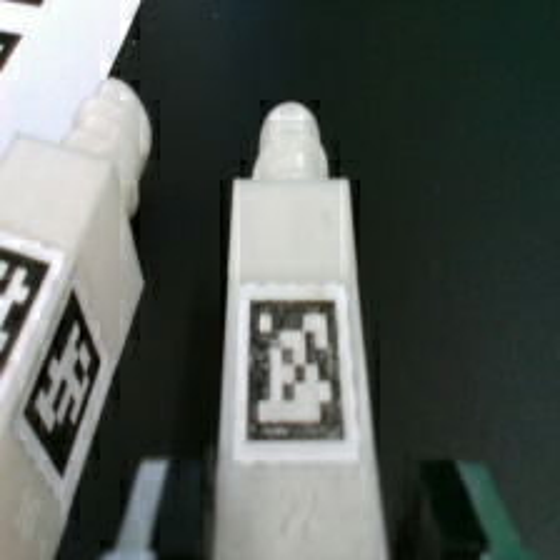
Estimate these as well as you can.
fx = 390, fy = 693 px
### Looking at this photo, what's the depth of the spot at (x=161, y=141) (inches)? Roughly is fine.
6

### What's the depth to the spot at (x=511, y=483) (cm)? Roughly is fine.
10

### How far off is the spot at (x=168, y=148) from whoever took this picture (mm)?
152

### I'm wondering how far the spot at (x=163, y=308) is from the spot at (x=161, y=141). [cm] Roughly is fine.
5

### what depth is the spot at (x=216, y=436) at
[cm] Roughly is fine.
11

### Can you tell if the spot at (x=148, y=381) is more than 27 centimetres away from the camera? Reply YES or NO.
NO.

